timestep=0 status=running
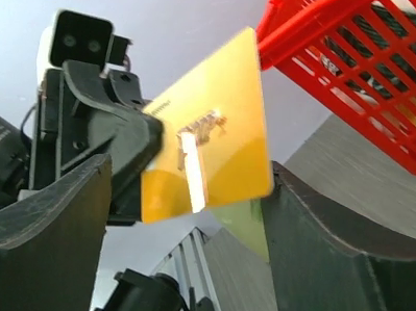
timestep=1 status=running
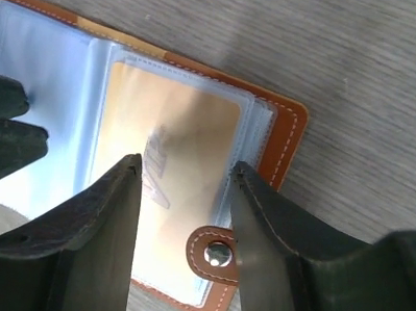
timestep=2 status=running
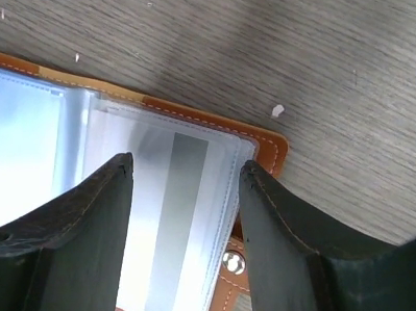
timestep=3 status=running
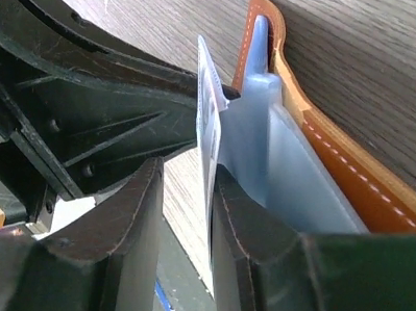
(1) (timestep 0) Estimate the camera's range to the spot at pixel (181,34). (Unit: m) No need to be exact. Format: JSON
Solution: {"value_m": 0.69}
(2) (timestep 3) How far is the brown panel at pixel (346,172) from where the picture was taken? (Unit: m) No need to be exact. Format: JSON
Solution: {"value_m": 0.12}
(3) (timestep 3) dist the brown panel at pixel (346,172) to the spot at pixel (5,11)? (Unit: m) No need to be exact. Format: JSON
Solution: {"value_m": 0.12}
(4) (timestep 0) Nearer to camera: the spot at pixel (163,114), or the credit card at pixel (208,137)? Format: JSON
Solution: {"value": "credit card at pixel (208,137)"}
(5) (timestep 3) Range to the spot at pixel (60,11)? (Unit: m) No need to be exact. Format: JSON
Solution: {"value_m": 0.15}
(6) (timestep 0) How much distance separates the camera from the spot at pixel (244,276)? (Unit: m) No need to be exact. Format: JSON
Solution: {"value_m": 0.58}
